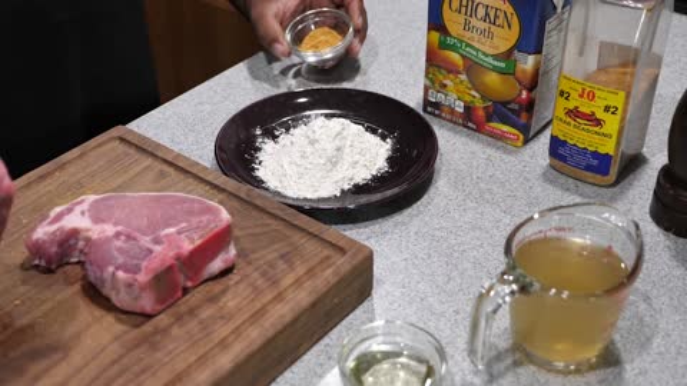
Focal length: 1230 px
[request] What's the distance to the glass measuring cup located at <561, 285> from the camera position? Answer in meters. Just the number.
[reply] 0.942
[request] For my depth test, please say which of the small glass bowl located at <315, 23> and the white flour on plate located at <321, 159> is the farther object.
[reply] small glass bowl
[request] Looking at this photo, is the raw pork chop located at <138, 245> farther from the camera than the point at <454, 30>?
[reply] no
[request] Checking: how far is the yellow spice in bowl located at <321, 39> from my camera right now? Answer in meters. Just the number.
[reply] 1.333
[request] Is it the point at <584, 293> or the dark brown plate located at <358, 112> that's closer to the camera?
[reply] point at <584, 293>
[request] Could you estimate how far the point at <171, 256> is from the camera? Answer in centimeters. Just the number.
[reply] 97.8
